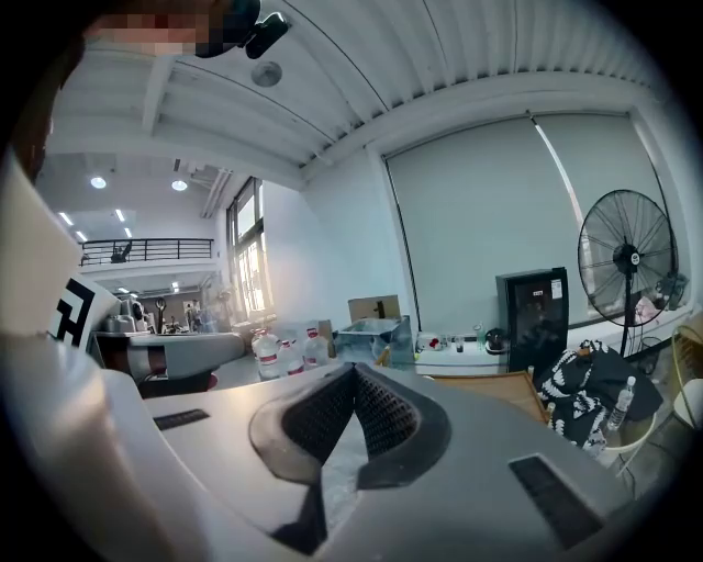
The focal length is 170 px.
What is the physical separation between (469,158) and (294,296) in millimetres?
2877

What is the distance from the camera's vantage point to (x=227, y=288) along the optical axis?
4.752m

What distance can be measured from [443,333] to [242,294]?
534.6 centimetres

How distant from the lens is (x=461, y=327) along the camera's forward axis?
1446 millimetres

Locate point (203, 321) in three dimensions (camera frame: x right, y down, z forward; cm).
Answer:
(-422.0, 106.9, 359.5)

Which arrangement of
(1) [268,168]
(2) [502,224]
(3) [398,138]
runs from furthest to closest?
(1) [268,168] > (3) [398,138] > (2) [502,224]

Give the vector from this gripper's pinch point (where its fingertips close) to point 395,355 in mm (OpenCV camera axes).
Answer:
(307, 479, 1032)

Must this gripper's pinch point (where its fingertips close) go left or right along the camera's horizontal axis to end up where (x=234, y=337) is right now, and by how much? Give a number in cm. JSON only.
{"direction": "left", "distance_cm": 11.2}

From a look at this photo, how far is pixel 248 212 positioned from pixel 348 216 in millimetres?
3886

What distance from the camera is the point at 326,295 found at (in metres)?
2.127

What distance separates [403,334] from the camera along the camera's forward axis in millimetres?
1323

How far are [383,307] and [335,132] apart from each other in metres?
2.156

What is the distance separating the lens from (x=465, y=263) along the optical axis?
4.583ft

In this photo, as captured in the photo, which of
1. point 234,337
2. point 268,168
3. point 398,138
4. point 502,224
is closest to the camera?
point 234,337

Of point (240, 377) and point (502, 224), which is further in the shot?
point (240, 377)

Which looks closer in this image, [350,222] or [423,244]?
[423,244]

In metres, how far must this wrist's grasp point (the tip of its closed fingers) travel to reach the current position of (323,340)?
1.883

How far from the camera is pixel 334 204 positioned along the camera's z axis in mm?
1963

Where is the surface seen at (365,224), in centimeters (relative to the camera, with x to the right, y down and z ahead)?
(11.1, -64.1, 174.9)

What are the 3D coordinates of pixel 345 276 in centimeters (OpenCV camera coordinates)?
(-11.4, -7.9, 193.8)

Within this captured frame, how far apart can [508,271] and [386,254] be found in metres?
1.177

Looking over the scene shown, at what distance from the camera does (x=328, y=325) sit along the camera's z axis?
2.113m

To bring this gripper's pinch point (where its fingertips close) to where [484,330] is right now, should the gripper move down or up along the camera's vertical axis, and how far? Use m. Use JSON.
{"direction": "down", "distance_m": 0.378}

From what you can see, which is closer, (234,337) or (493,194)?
(234,337)

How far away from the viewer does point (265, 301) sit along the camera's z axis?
3638 mm

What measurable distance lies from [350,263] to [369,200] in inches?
29.31

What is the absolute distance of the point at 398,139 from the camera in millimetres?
1485
